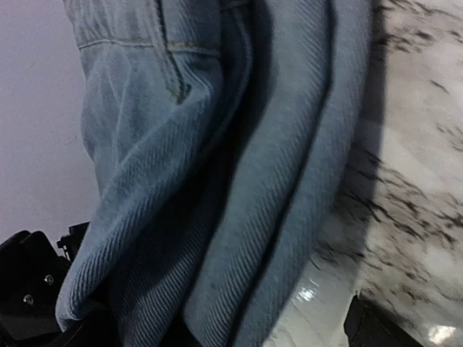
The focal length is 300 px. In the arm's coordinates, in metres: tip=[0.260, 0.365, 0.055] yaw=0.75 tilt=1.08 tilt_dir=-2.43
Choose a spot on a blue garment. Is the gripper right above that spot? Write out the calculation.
Blue garment: at (225, 77)
Where the gripper would land: (226, 330)
Offset right in the image ≈ -0.028 m
Offset up in the image ≈ 0.078 m
Image right, in the arm's axes = (cos(yaw), sin(yaw)) = (cos(0.75), sin(0.75)) = (0.732, 0.682)
Image up, in the arm's axes = (-sin(yaw), cos(yaw)) = (-0.682, 0.732)
Move = offset right * image right + offset up * image up = -0.028 * (0.732, 0.682) + 0.078 * (-0.682, 0.732) = (-0.074, 0.038) m
Goal = tip + move = (0.260, 0.365) + (-0.074, 0.038) = (0.186, 0.403) m
Length of the move = sqrt((-0.074)^2 + 0.038^2) = 0.083 m
Lined up (within 0.02 m)? 0.083 >= 0.02, so no
